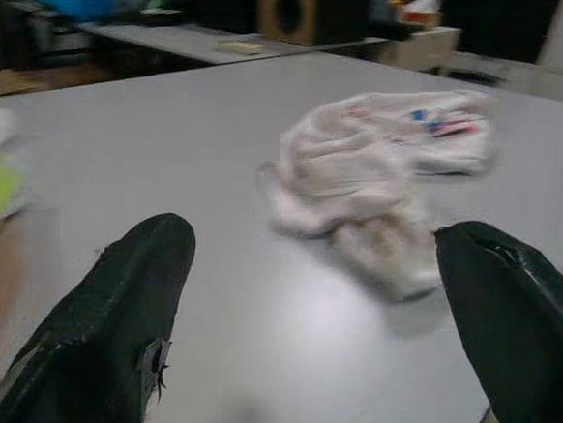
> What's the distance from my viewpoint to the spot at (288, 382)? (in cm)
Around 18.0 centimeters
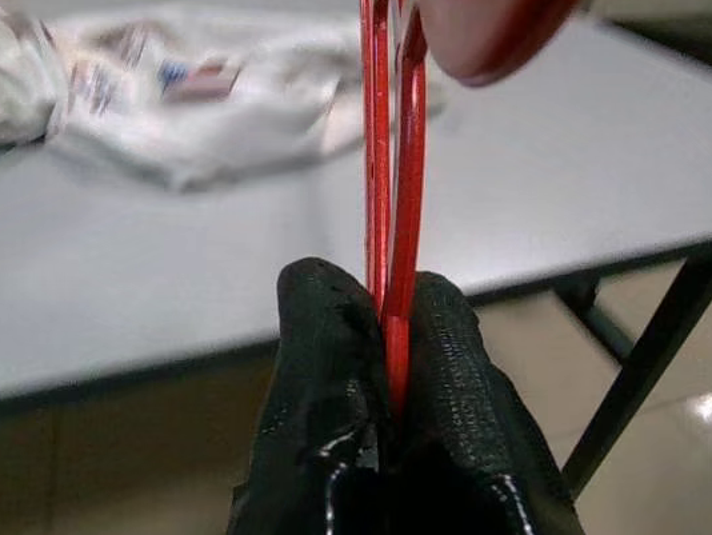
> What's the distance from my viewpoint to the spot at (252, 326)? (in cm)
Around 21.1 centimeters
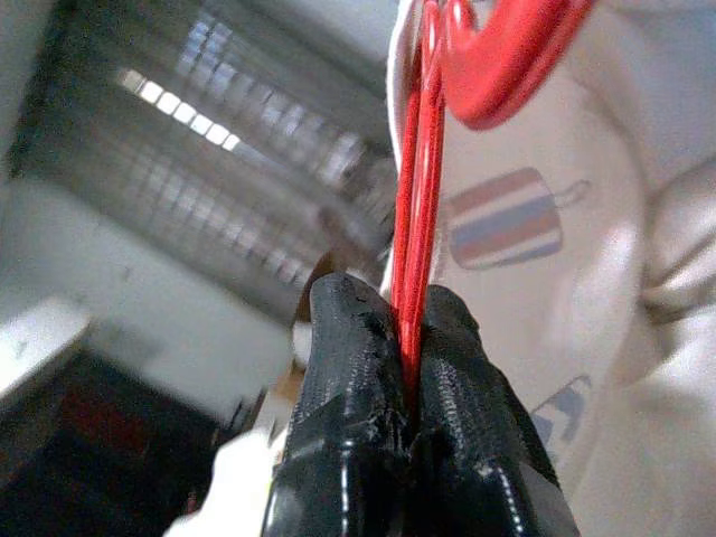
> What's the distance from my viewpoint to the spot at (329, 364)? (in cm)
Around 6.5 centimeters
